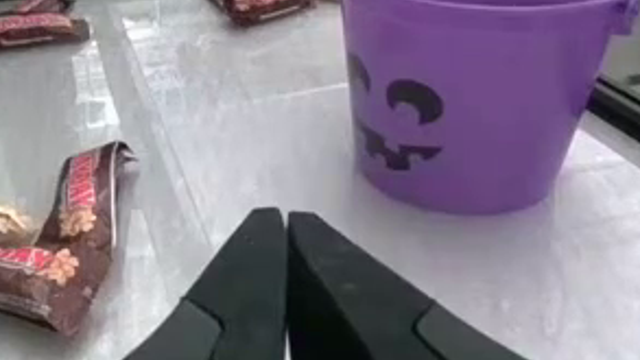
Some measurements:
Operator: Based on this photo, what's the distance between the surface at (73, 57) and the surface at (287, 249) (cm)? Round it. Use a full sentence.
Robot: Between the surface at (73, 57) and the surface at (287, 249), the distance is 50 centimetres.
Operator: For this image, is the surface at (186, 324) less than 3 centimetres away from the camera?
Robot: no
Operator: Range to the surface at (287, 249) (cm)? Round it. Use a full sentence.
Robot: Seen from the camera, the surface at (287, 249) lies at a depth of 9 centimetres.
Operator: Of the two, the surface at (208, 75) and the surface at (538, 295), which is closest to the camera? Use a full sentence.
Robot: Between the surface at (208, 75) and the surface at (538, 295), the one more in the foreground is the surface at (538, 295).
Operator: Give me the depth of the surface at (160, 101). Use cm. Round it. Use a full sentence.
Robot: Seen from the camera, the surface at (160, 101) lies at a depth of 48 centimetres.
Operator: From this vantage point, how far off is the surface at (167, 219) (cm)? Round it. Use a full sentence.
Robot: Along the camera's viewing axis, the surface at (167, 219) is 36 centimetres out.
Operator: How far does the camera sit from the surface at (73, 57) (cm)? Round it. Use a full sentence.
Robot: From where the picture was taken, the surface at (73, 57) is about 54 centimetres away.
